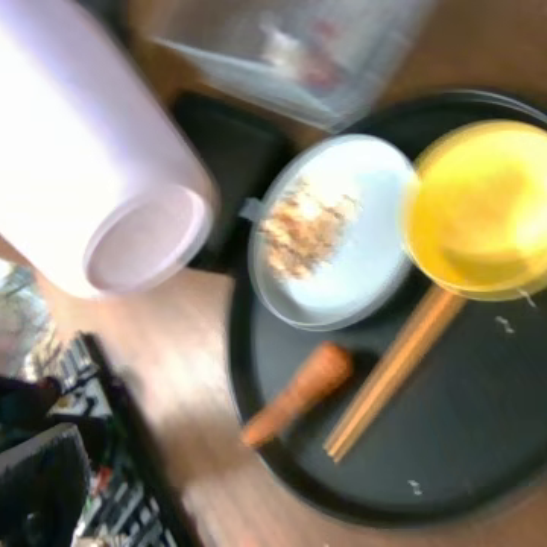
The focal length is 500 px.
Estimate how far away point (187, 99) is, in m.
0.717
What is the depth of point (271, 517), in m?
0.427
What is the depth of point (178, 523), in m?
0.487
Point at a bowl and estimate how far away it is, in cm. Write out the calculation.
Location: (499, 205)
Edges: (500, 120), (500, 300)
Size in pixels = 300 - 120 = 180 px
Actual size ≈ 12.6 cm
Depth = focal length · actual size / size in pixels = 500 · 12.6 / 180 = 35.0 cm
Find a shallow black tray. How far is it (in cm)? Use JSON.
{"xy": [476, 427], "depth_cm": 34.1}
